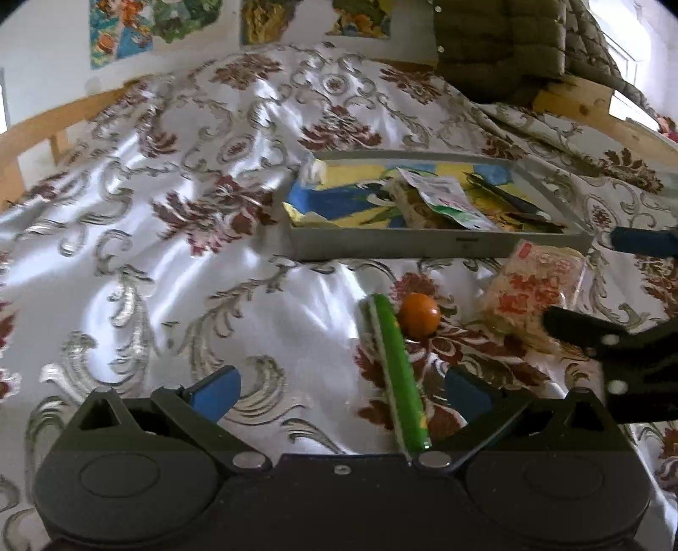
Input: In this picture, how far from the camera is the shiny floral bedspread located at [170, 237]? (Unit: cm) Answer in a sentence.
Output: From the viewpoint of this photo, the shiny floral bedspread located at [170, 237] is 24.9 centimetres away.
Input: Which of the white snack packet located at [445, 201] and the orange ball-shaped snack located at [418, 315] is at the front, depth-wise? Answer in a sentence.
Output: For the white snack packet located at [445, 201] versus the orange ball-shaped snack located at [418, 315], closer to the camera is the orange ball-shaped snack.
Input: Who's farther from the camera here, the grey tray located at [424, 246] or the green stick pack located at [394, 369]? Answer in a sentence.
Output: Of the grey tray located at [424, 246] and the green stick pack located at [394, 369], the one farther from the camera is the grey tray.
Input: Which is farther away in this picture, the point at [204, 48] or the point at [496, 524]? Answer in a sentence.
Output: Between the point at [204, 48] and the point at [496, 524], the one lying at greater depth is the point at [204, 48].
